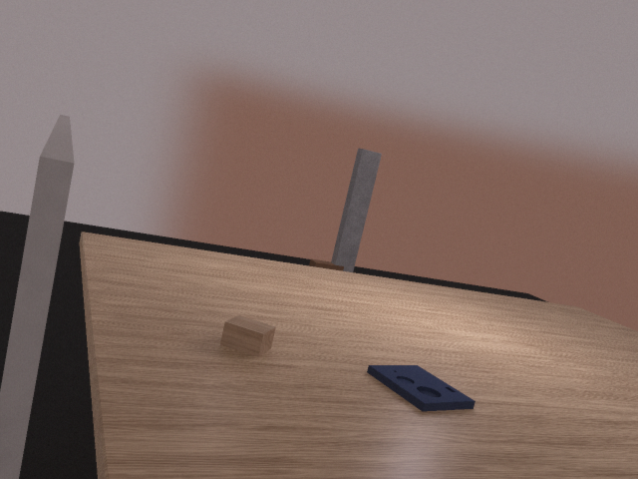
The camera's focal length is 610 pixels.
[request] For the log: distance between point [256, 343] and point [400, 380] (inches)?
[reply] 8.4 inches.
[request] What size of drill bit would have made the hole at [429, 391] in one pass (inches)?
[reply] 1.4 inches.
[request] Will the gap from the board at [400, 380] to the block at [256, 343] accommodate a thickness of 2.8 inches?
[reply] Yes.
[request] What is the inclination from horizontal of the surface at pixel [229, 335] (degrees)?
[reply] 90 degrees.
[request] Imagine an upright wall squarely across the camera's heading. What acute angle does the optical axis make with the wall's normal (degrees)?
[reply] 8 degrees.
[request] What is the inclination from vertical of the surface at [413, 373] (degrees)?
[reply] 89 degrees.
